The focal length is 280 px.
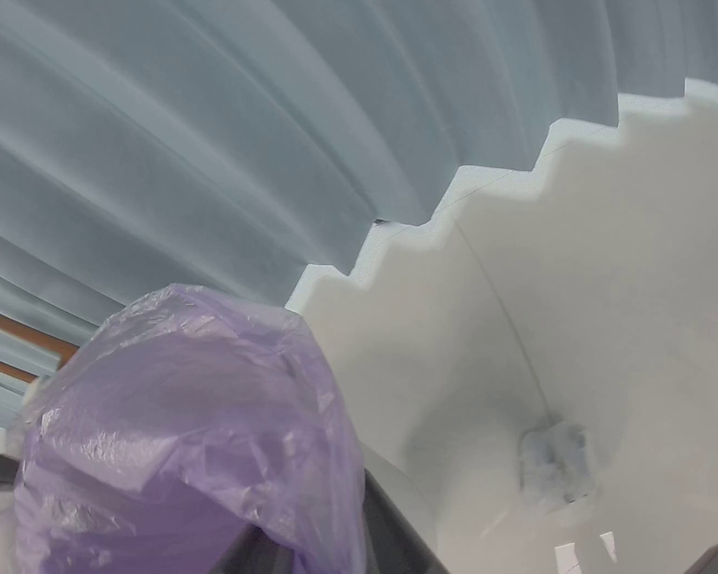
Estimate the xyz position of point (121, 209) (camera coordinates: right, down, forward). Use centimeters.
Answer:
(-38.4, -14.2, 37.2)

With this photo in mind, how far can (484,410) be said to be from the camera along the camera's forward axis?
326 millimetres

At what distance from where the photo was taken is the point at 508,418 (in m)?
0.30

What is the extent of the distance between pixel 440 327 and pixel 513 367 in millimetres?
123

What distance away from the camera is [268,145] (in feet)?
1.27

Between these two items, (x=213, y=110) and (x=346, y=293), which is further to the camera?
(x=346, y=293)

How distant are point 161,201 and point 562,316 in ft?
2.08

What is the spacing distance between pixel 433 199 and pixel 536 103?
239 millimetres

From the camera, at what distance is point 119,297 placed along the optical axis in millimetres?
468

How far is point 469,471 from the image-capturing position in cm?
29.3

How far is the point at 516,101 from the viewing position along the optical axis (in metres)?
0.36

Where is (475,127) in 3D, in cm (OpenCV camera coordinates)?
(19.4, -26.7, 43.4)

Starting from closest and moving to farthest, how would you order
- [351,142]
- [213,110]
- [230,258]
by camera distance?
1. [213,110]
2. [351,142]
3. [230,258]

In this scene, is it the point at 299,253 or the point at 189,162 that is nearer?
the point at 189,162

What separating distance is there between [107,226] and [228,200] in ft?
0.89

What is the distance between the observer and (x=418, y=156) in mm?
442

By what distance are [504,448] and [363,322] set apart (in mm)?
305

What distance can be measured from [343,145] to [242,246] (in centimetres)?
27.5

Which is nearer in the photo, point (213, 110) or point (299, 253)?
point (213, 110)

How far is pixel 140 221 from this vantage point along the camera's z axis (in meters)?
0.40

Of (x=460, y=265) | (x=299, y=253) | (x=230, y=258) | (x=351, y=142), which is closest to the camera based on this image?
(x=351, y=142)

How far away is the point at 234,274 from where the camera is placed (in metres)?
0.54

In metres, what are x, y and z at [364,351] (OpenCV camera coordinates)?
(0.010, 0.109, 0.475)
